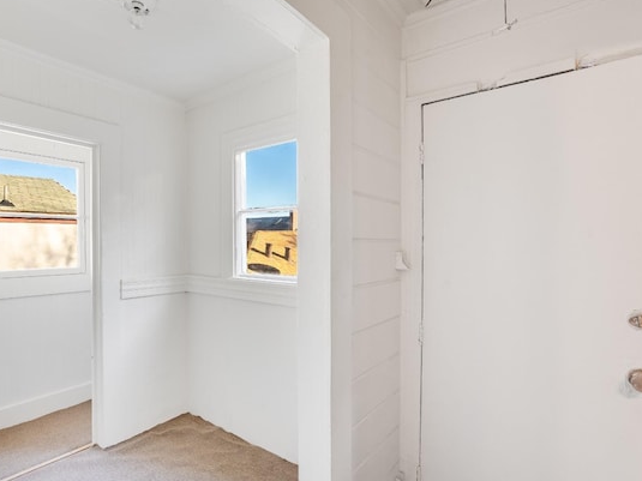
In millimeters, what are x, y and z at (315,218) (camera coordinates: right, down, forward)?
(-24, -83, 1440)

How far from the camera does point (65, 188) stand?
3198 mm

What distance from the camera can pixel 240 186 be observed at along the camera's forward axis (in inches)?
105

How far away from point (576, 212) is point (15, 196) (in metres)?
3.75

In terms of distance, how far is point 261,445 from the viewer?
2.50 meters

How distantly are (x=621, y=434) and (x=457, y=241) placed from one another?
0.92 m

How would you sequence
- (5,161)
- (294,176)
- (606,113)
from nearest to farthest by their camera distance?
1. (606,113)
2. (294,176)
3. (5,161)

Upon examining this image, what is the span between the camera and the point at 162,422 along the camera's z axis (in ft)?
9.22

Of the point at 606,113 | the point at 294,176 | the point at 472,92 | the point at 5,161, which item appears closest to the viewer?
the point at 606,113

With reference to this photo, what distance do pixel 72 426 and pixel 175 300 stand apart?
1198 millimetres

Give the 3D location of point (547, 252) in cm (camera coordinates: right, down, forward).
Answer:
(92, 5, 155)

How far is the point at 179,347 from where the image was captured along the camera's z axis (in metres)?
2.95

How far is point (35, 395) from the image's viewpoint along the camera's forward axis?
9.63 ft

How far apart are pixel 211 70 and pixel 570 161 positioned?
2.07 meters

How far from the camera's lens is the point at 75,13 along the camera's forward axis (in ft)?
5.84

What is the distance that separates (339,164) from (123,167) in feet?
6.15

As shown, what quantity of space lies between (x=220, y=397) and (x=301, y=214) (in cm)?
191

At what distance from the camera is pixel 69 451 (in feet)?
8.08

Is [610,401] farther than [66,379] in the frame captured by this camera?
No

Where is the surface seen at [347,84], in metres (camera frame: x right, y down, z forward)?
(0.10, -0.62, 1.48)

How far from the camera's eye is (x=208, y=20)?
1864 millimetres

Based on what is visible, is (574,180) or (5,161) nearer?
(574,180)

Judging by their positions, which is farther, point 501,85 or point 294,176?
point 294,176
